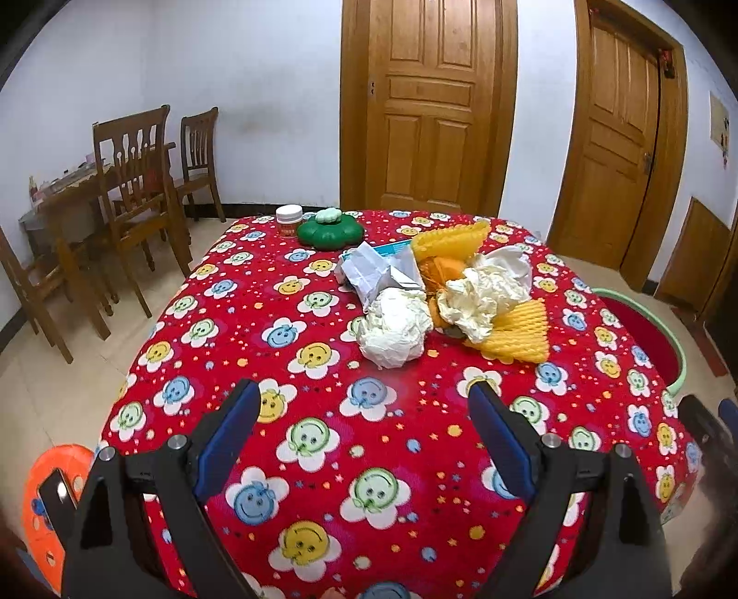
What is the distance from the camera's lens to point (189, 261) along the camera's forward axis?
1.416 m

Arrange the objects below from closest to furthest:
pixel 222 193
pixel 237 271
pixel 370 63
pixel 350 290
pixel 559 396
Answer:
pixel 559 396 < pixel 350 290 < pixel 237 271 < pixel 370 63 < pixel 222 193

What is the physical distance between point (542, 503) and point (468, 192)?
1886 millimetres

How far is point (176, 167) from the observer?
1.777 meters

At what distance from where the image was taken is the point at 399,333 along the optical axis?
19.7cm

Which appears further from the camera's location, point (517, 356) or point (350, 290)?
point (350, 290)

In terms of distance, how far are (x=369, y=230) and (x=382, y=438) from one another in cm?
33.2

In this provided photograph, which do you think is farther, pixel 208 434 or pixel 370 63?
pixel 370 63

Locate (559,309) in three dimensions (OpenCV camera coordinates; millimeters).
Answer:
(229, 6, 279)

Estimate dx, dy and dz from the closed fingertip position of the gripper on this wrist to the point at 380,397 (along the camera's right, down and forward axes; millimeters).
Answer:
(11, 32, 66)

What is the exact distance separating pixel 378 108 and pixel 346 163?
1.471 ft

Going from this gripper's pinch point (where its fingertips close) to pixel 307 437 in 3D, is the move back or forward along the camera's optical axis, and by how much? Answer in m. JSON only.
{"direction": "forward", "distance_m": 0.040}

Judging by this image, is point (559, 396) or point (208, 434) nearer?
point (208, 434)

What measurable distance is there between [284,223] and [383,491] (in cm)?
36.7

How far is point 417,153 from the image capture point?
1.606 meters

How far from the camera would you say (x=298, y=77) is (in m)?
1.265

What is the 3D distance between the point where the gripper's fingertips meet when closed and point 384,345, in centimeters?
6.8

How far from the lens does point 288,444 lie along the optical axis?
0.542 ft

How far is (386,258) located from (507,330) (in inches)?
5.09

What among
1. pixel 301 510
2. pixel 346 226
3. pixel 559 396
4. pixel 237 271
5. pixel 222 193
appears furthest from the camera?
pixel 222 193

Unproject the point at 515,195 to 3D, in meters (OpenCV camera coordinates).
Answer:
(0.864, -0.632, 1.390)

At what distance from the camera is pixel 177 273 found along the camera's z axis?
4.560 ft

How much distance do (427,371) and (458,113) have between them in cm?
174.8

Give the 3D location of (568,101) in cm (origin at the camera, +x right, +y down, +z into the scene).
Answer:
(110.3, -110.8, 93.4)

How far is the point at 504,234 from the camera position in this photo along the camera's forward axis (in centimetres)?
45.5

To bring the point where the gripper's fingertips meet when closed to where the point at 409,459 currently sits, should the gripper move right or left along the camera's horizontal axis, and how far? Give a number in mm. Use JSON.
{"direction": "right", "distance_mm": 28}

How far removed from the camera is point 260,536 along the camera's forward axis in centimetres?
11.4
